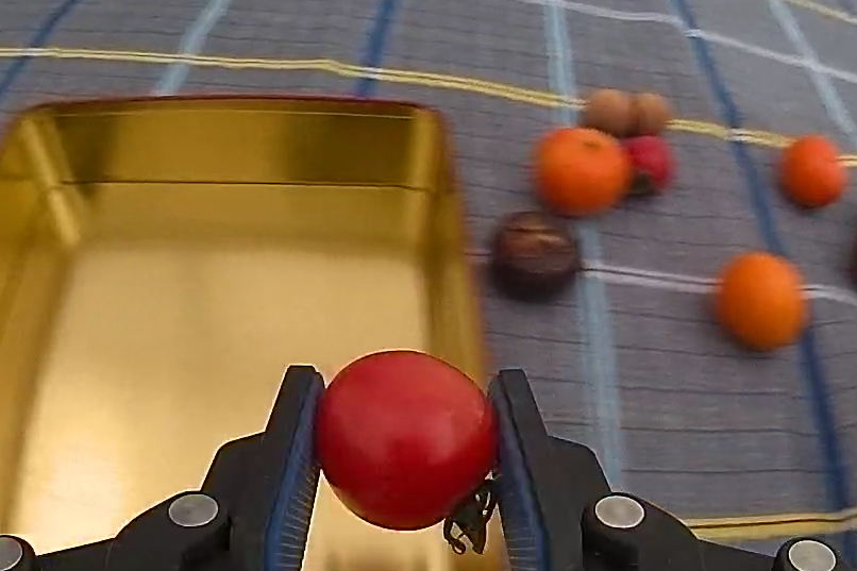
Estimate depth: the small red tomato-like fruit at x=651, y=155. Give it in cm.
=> about 28.4 cm
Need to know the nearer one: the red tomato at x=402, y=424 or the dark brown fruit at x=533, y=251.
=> the red tomato
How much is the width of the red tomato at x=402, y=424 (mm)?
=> about 29 mm
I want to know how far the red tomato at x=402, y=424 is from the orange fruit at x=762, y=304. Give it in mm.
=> about 188 mm
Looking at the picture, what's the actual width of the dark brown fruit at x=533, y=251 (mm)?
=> about 36 mm
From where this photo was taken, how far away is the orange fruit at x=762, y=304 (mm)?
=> about 225 mm
